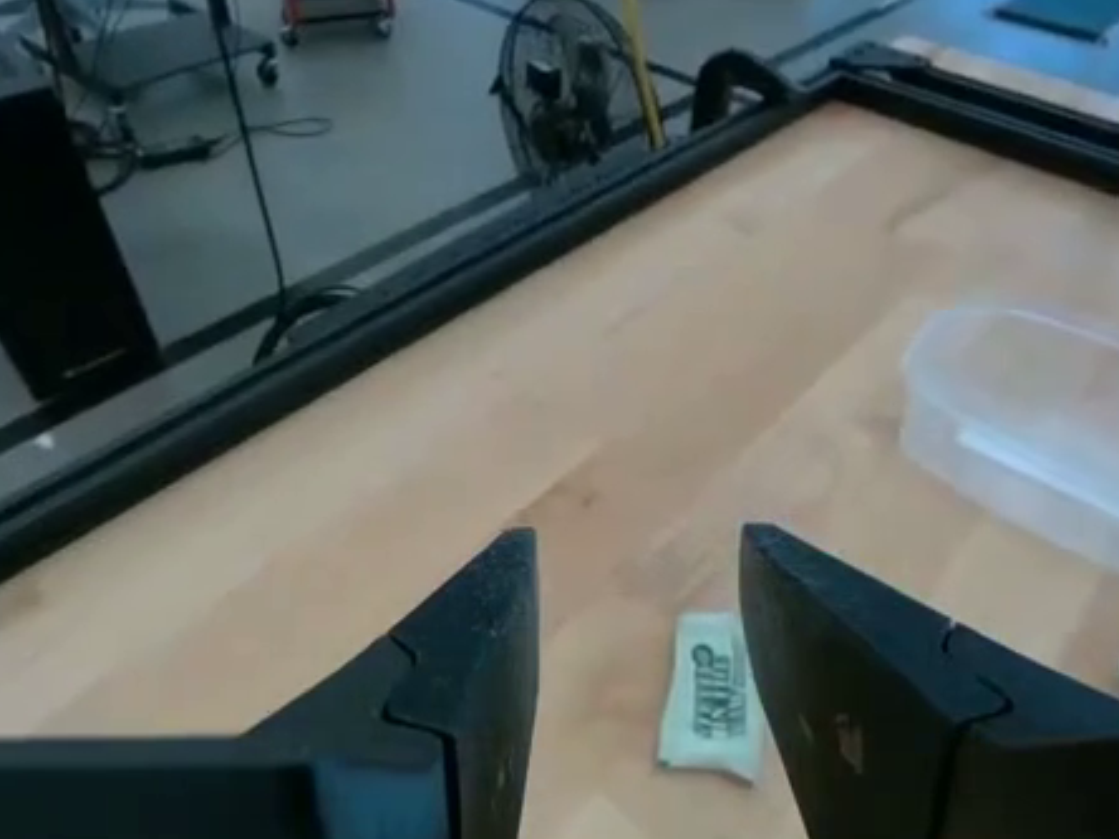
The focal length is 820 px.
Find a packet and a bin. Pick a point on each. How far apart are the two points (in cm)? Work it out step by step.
Packet: at (706, 694), depth: about 27.5 cm
Bin: at (1110, 439), depth: about 36.6 cm
Offset in the image plane: about 21.6 cm
Depth offset = 36.6 - 27.5 = 9.1 cm
Total distance = sqrt(offset in the image plane^2 + depth offset^2) = sqrt(21.6^2 + 9.1^2) = 23.4 cm
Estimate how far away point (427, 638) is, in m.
0.073
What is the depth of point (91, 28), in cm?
257.4
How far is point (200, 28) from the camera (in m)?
2.618
